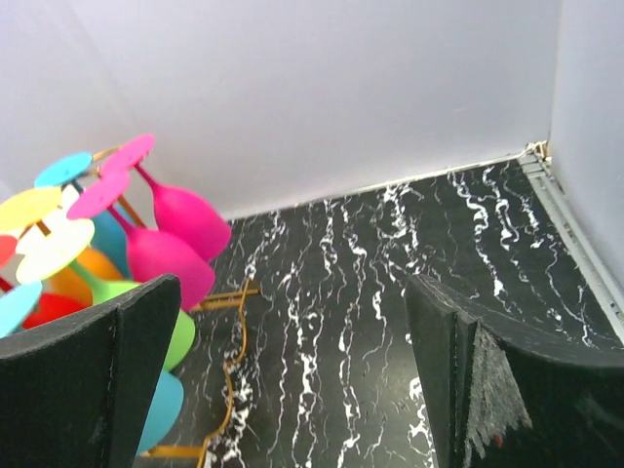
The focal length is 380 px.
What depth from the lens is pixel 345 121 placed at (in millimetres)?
754

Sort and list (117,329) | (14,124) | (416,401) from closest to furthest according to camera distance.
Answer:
(117,329), (416,401), (14,124)

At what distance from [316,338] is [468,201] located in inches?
14.59

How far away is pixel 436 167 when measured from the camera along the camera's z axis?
0.792 m

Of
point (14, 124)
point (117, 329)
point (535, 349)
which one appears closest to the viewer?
point (535, 349)

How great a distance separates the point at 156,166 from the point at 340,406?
0.653 metres

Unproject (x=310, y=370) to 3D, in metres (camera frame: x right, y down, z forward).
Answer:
(-0.003, 0.192, 0.552)

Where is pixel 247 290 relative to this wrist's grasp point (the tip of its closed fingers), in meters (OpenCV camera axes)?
(-0.105, 0.073, 0.510)

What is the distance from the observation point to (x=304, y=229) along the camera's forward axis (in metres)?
0.792

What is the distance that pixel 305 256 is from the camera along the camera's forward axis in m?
0.729

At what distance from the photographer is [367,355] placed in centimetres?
54.2

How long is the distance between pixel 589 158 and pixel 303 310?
0.491 m

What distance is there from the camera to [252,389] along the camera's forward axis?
562mm

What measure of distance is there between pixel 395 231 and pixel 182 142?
0.483m

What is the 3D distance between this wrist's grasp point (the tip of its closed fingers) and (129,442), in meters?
0.073

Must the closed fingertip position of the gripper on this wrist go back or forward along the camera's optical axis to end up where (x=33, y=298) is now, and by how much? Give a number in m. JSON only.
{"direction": "forward", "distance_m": 0.135}

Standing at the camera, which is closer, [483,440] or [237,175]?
[483,440]

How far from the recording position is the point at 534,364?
67mm

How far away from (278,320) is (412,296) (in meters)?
0.522

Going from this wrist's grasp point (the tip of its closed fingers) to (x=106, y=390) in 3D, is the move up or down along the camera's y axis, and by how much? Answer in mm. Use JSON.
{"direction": "down", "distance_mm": 21}

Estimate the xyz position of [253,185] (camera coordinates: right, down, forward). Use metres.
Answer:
(-0.134, -0.118, 0.874)

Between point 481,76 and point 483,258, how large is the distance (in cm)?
33.0

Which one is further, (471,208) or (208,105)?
(208,105)

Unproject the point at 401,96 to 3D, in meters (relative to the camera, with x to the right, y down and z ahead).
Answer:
(0.165, -0.264, 0.712)

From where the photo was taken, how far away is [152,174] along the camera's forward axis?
87.6 cm

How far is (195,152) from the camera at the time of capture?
32.66 inches
